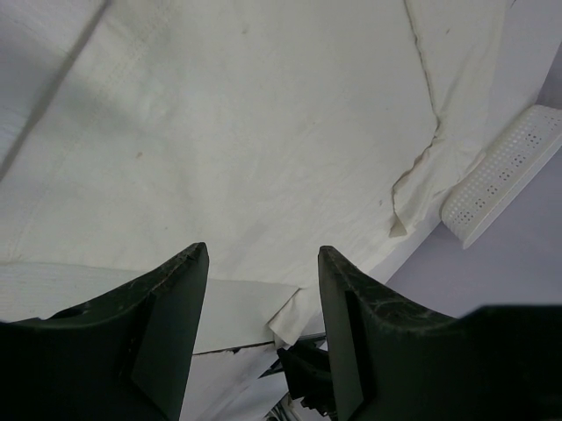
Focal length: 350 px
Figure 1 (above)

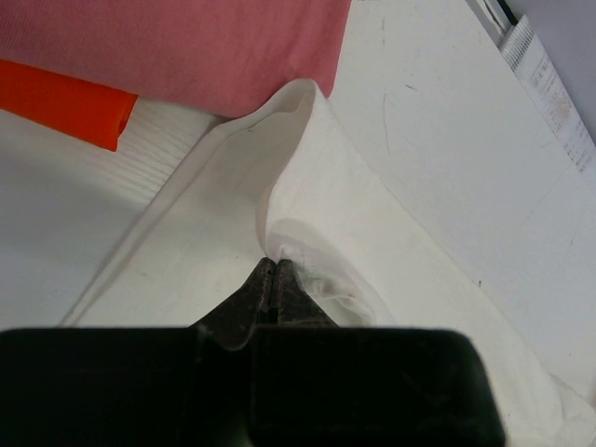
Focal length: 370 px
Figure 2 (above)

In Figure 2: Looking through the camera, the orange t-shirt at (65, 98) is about 5 inches away.
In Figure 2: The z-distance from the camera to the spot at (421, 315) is 12 inches.
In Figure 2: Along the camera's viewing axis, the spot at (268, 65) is 6 inches out.
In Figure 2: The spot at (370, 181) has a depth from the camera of 9 inches.
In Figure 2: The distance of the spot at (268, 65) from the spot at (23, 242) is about 5 inches.
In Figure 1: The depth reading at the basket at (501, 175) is 28 inches.
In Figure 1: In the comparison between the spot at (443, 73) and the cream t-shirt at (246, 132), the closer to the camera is the cream t-shirt at (246, 132).
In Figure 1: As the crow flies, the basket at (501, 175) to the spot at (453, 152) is 10 inches.
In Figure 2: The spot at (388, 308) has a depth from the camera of 11 inches.
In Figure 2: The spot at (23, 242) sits 6 inches from the camera.
